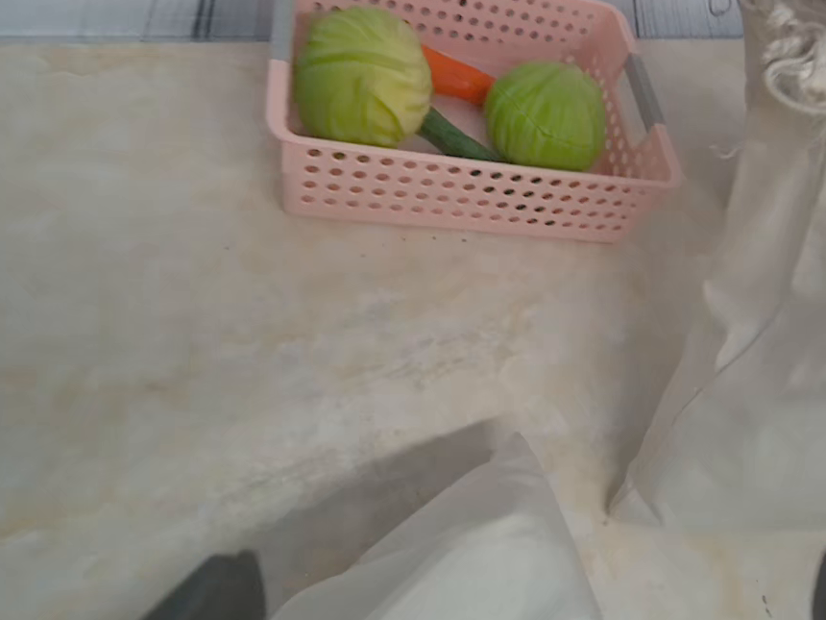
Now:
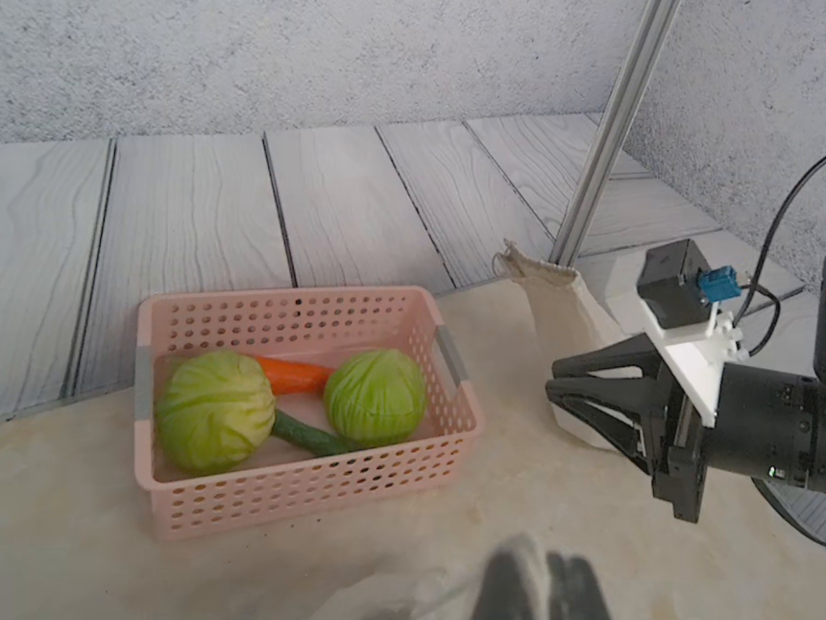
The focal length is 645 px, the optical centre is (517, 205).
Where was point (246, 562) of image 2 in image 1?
[381, 261]
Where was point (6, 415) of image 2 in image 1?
[132, 33]
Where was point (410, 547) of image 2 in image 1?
[563, 298]
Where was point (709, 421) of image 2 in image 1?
moved
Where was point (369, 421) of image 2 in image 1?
[538, 142]
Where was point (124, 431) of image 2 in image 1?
[257, 82]
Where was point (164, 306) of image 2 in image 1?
out of view
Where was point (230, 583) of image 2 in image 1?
[361, 278]
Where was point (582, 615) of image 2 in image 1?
on the gripper
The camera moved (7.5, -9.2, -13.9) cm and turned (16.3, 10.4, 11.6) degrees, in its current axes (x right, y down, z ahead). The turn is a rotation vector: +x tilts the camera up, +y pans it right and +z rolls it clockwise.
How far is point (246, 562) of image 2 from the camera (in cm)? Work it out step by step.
In image 1: (381, 261)
Lens distortion: small, but non-square pixels can throw off triangulation
Depth by eye ≈ 52.5 cm
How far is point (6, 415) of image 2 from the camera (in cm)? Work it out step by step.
In image 1: (132, 33)
Lens distortion: small, but non-square pixels can throw off triangulation
Depth by eye ≈ 55.6 cm
